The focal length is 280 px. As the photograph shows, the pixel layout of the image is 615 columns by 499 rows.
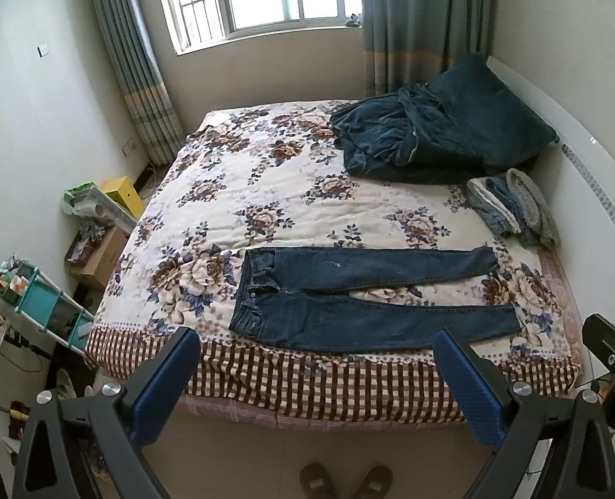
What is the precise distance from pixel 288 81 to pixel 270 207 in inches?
48.58

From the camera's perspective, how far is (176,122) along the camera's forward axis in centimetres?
199.5

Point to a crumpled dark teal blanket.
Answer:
(410, 140)

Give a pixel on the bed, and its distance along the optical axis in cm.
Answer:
[296, 375], 69.3 cm

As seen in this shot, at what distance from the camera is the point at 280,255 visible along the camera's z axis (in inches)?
36.53

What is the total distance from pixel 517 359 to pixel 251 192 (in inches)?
46.14

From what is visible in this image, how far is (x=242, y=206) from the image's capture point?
110.9 cm

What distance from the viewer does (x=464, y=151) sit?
3.277 feet

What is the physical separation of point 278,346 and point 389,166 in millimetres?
824

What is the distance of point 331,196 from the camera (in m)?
1.09

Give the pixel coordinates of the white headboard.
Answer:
(609, 208)

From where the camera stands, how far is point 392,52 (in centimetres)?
142.0

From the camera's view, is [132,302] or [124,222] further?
[124,222]

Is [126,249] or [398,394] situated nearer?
[398,394]

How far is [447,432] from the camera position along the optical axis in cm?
87.6

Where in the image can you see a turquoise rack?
(45, 302)

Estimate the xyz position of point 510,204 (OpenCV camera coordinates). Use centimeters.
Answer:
(80.5, -17.5, 89.1)

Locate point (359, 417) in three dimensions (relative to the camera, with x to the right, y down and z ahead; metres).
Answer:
(0.130, 0.434, 0.621)

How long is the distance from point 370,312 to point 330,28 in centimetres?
176.1

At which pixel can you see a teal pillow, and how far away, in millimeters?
[493, 113], 948 millimeters

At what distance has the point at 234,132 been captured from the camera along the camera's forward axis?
1.53 m

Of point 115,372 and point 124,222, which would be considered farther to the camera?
point 124,222
